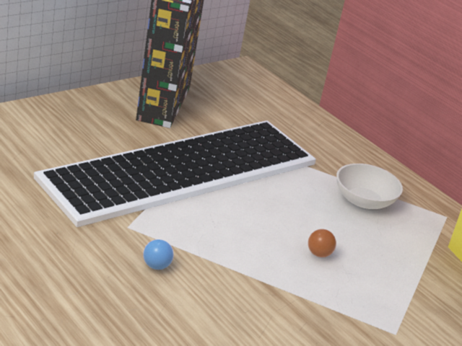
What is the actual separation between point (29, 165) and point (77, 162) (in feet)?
0.234

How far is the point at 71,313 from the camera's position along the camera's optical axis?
1.170 m

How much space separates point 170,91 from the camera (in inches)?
61.05

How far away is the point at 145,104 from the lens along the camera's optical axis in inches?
61.81

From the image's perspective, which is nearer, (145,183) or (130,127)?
(145,183)

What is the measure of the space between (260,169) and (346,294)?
11.39 inches

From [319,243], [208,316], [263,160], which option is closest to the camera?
[208,316]

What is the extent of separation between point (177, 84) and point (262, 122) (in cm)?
17.1

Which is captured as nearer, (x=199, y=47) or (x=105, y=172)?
(x=105, y=172)

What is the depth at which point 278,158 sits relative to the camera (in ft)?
5.024

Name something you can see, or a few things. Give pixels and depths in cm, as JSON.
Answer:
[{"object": "keyboard", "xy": [170, 171], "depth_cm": 144.3}]

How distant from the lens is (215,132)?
1.572 metres

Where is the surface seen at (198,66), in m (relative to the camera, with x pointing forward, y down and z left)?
(1.796, -0.198, 0.061)

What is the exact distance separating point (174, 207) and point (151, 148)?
0.136 m

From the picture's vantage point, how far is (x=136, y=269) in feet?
4.139

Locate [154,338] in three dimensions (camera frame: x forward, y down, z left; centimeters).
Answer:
(115.7, 19.9, 9.2)

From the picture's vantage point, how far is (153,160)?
4.798ft

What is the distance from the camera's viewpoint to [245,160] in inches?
59.34
